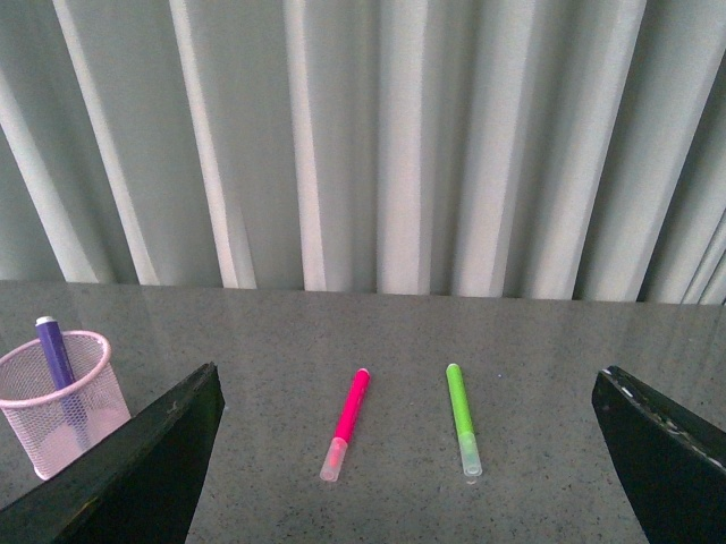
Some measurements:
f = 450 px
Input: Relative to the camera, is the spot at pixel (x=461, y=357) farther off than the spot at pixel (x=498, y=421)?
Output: yes
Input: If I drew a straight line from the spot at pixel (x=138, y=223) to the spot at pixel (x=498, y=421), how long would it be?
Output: around 52.5 centimetres
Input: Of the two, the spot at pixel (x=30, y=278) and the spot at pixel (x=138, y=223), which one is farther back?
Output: the spot at pixel (x=30, y=278)
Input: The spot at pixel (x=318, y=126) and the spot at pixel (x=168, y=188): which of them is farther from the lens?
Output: the spot at pixel (x=168, y=188)
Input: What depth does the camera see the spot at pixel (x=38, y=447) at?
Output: around 34.5 centimetres
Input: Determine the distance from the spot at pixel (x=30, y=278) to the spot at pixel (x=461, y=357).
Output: around 69.6 centimetres
